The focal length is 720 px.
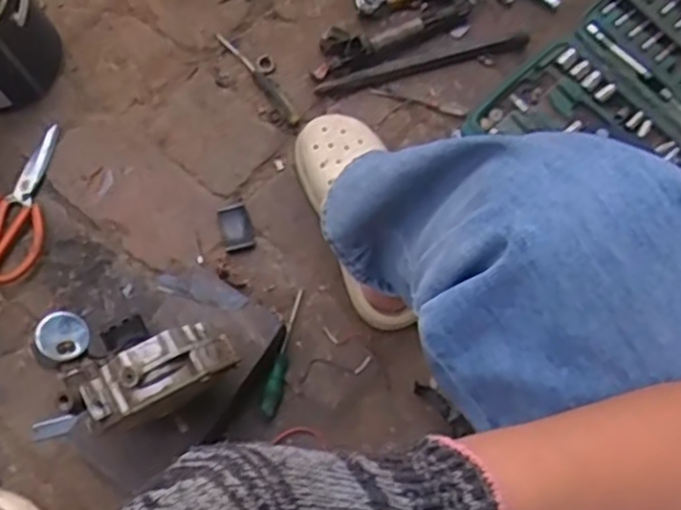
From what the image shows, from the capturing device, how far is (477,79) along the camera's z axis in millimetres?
859

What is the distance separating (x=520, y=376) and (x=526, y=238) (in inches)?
2.91

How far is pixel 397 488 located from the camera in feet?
0.66

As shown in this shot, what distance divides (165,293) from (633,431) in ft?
1.82

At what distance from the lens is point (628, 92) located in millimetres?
814

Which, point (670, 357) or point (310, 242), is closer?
point (670, 357)

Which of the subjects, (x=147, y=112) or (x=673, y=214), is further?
(x=147, y=112)

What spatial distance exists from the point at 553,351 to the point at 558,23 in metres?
0.61

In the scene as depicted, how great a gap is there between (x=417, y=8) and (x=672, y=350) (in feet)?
2.10

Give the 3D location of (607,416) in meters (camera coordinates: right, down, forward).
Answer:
(0.098, 0.059, 0.266)

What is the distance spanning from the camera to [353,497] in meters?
0.19

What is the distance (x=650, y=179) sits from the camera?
0.34 m

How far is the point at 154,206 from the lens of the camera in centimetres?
84.5

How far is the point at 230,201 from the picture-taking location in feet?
2.74

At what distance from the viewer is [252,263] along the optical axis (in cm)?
82.3

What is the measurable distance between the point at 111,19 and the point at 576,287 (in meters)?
0.74

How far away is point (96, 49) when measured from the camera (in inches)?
34.73

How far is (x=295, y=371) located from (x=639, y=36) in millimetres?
551

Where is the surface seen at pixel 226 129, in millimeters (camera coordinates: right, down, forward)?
(-135, -149, 855)

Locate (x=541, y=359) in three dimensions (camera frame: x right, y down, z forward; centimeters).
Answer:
(10.0, 5.2, 36.1)

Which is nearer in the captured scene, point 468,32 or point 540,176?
point 540,176
